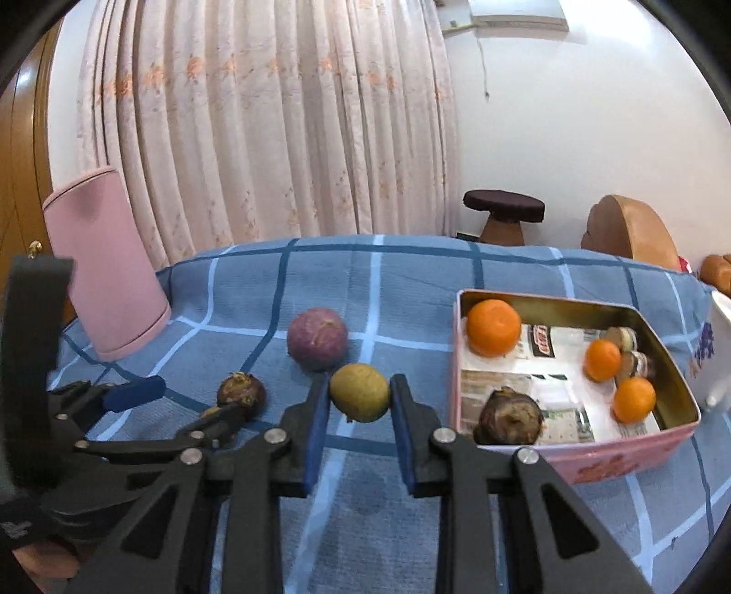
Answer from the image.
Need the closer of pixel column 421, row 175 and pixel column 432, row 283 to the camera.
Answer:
pixel column 432, row 283
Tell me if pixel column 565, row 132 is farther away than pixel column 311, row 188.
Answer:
Yes.
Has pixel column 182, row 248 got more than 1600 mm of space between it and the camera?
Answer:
No.
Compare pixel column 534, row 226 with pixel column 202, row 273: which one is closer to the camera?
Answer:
pixel column 202, row 273
